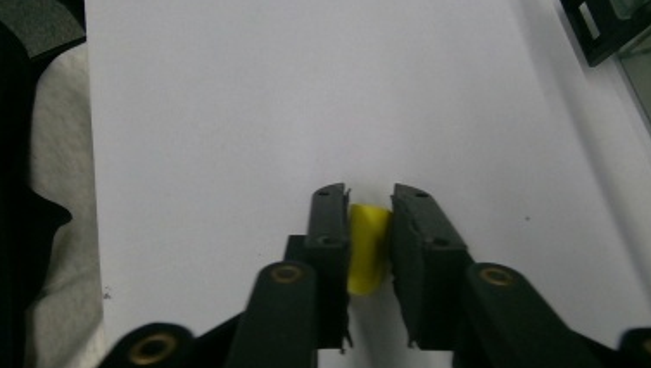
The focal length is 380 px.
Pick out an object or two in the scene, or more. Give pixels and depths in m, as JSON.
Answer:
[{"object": "desk", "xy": [311, 90], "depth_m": 0.127}]

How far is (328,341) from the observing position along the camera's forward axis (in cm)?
7.1

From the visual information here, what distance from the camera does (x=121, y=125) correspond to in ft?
0.432

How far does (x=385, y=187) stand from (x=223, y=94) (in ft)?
0.211

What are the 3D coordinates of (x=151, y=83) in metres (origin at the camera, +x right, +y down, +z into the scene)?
(-0.062, -0.036, 0.134)

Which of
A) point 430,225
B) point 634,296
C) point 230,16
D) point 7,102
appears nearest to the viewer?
point 430,225

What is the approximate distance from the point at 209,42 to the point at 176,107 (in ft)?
0.089

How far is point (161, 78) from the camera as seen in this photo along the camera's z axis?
135 mm

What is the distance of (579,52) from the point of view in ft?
0.393

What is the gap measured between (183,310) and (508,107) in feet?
0.389

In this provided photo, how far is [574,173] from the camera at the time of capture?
11.1 centimetres

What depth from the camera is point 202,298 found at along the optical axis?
0.114 metres

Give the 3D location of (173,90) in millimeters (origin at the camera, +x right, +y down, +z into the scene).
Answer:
(-53, -33, 133)

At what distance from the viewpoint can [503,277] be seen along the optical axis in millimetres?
62

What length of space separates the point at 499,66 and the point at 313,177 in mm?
71

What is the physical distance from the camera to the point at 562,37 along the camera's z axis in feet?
0.399

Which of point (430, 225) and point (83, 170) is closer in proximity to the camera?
point (430, 225)
